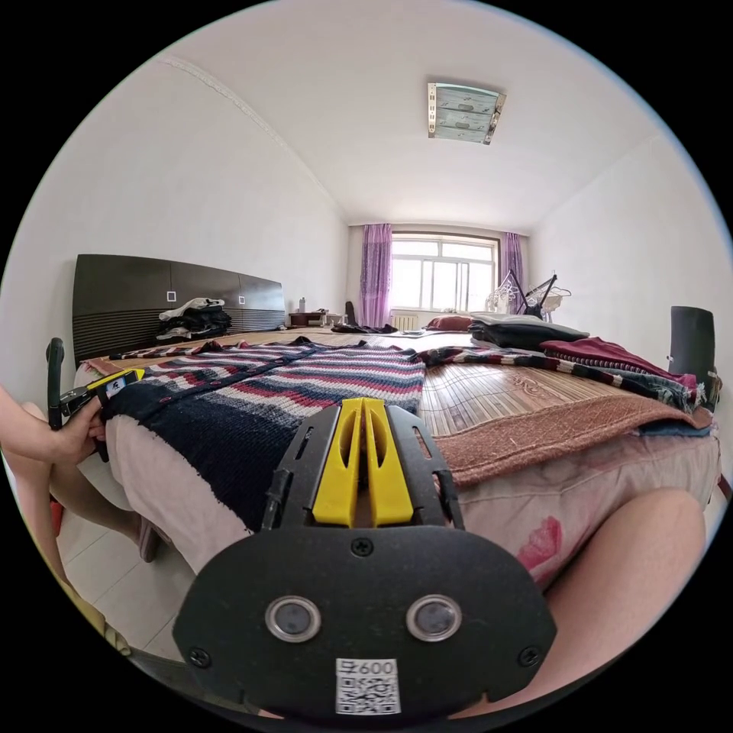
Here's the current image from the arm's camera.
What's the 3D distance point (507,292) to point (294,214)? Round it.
3.3 m
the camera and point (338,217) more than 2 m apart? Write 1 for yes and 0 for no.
1
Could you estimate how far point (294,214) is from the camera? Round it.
2.3 m
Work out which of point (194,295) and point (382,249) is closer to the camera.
point (194,295)
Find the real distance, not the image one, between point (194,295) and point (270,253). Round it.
1.2 m
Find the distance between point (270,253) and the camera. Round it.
2.1 m
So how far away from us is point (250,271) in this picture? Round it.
1.9 m
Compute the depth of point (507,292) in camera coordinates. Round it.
2.7 m
